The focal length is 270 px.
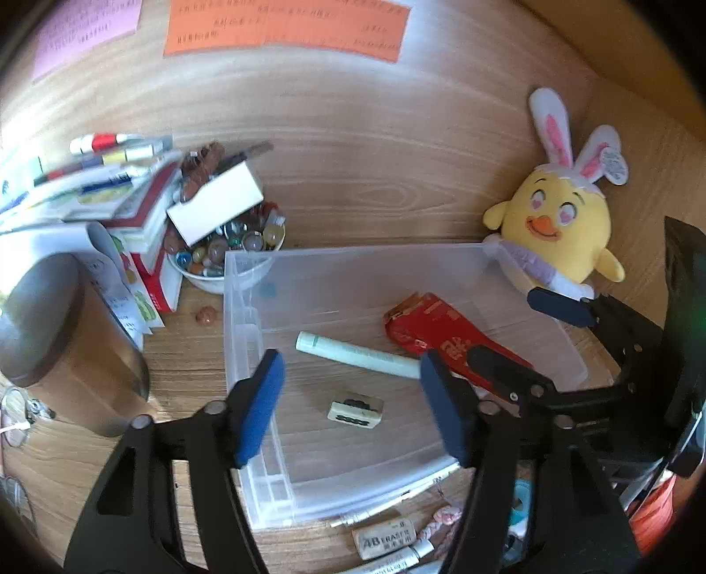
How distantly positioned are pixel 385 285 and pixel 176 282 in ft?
0.64

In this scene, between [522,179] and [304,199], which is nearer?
[304,199]

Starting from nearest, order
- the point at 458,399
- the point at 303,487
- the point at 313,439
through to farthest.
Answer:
the point at 458,399 → the point at 303,487 → the point at 313,439

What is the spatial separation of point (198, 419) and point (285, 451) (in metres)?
0.12

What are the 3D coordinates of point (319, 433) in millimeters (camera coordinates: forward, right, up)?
(173, -24, -106)

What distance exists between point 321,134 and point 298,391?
0.23 meters

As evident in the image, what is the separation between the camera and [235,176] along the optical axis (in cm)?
17.2

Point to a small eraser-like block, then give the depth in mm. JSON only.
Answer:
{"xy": [355, 410], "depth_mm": 163}

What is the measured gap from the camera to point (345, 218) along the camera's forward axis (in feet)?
1.01

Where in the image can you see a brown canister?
(66, 336)

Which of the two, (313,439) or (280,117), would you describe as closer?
(313,439)

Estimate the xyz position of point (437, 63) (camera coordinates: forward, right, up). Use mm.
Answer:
(190, 83, 218)

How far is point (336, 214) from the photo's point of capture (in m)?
0.30

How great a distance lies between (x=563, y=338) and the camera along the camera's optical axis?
0.18 meters

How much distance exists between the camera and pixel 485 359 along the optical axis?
13.2 centimetres

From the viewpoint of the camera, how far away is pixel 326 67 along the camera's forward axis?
179 mm

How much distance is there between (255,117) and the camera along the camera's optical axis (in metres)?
0.20

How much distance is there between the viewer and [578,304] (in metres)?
0.14

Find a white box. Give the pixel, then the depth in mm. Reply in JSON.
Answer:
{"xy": [215, 203], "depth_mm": 176}

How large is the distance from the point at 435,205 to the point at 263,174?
0.21 meters
